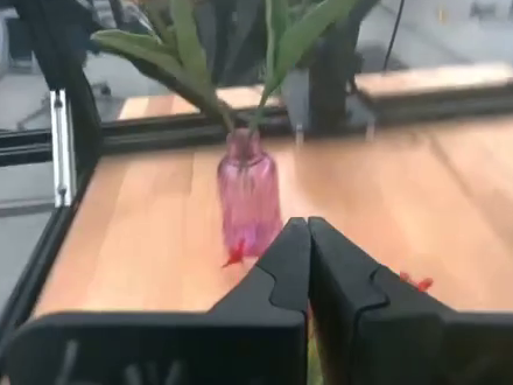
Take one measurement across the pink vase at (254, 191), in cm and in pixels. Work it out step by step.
Real size: about 5.5 cm
Opposite edges: (220, 195), (277, 189)
Apparent size = sqrt((277 - 220)^2 + (195 - 189)^2) = 57 px
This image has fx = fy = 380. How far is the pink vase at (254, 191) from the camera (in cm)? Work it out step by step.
Distance from the camera = focal length * real size / apparent size = 380 * 5.5 / 57 = 36.7 cm
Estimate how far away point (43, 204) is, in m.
0.494
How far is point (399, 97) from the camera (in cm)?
61.5
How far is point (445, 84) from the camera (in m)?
0.651
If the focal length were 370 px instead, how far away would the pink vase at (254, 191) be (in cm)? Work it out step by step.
Distance from the camera = focal length * real size / apparent size = 370 * 5.5 / 57 = 35.7 cm
